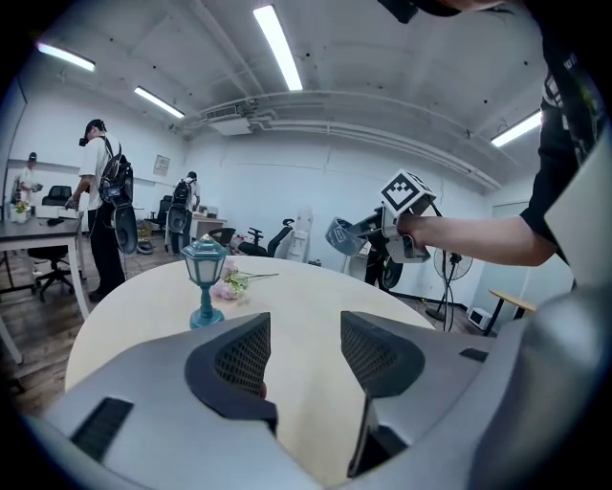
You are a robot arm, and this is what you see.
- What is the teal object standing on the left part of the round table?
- It is a small decorative lantern shaped like a street lamp.
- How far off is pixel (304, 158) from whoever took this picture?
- 9.3 feet
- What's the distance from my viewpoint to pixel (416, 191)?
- 0.6 feet
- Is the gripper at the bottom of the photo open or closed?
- The gripper is open.
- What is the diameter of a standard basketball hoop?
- A standard basketball hoop is about 46 cm (18 inches) in diameter.
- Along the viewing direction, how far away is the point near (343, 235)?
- 1.0 feet
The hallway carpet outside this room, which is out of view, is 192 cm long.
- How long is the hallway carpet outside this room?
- The hallway carpet is 192 cm long.
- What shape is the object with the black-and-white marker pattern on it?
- It is shaped like a cube.
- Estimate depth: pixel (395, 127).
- 7.0 feet
